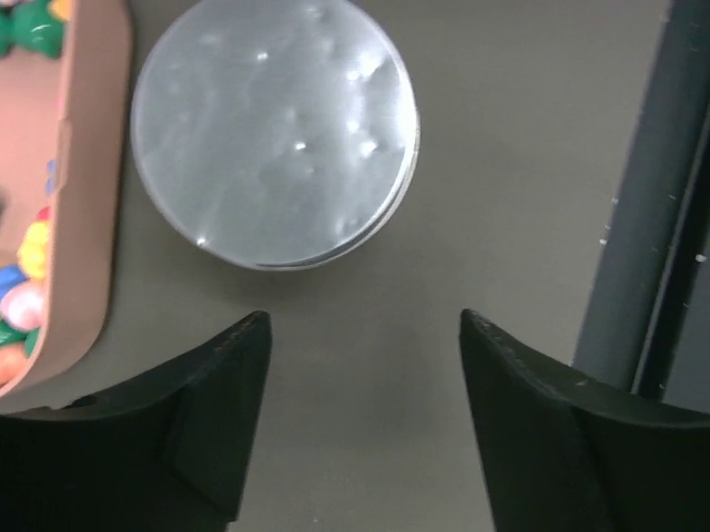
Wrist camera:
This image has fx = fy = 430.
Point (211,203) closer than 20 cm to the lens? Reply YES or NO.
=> YES
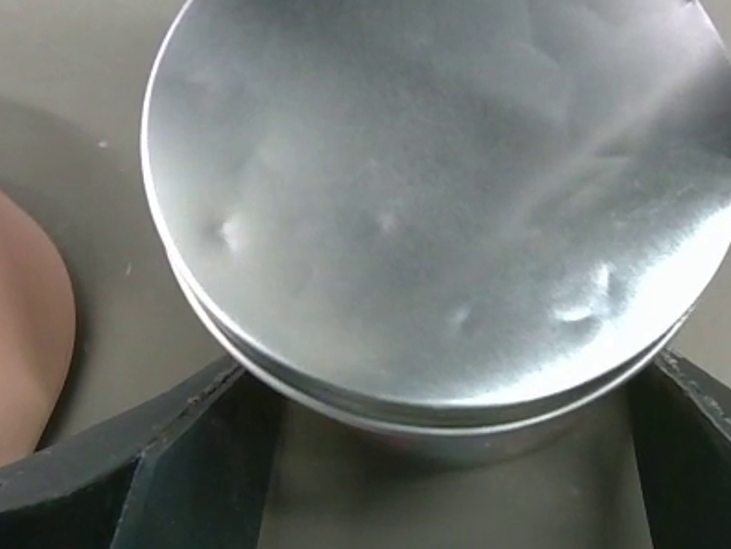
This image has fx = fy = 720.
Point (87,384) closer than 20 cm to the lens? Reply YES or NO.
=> YES
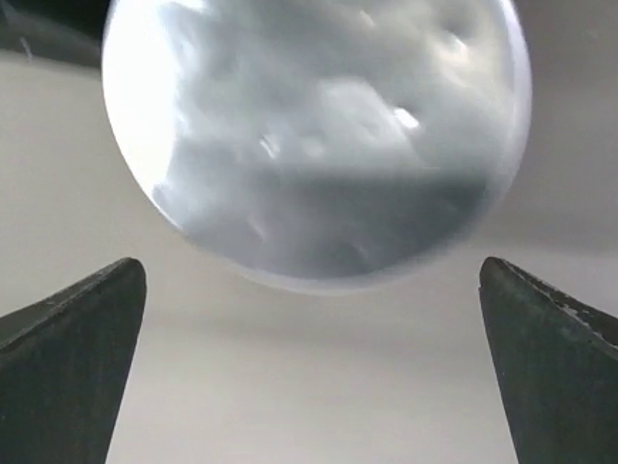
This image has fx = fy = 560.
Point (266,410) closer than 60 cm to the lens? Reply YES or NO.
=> YES
